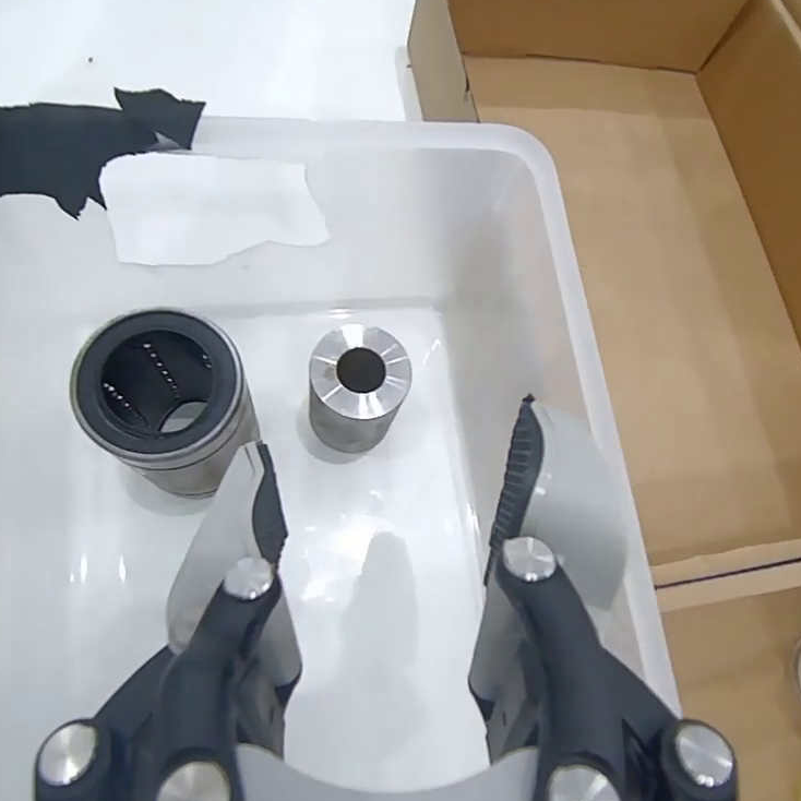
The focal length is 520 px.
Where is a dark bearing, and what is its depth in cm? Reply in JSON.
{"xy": [159, 397], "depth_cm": 20.9}
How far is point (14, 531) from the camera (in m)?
0.201
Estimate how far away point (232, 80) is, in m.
0.284
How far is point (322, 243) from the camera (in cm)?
20.9
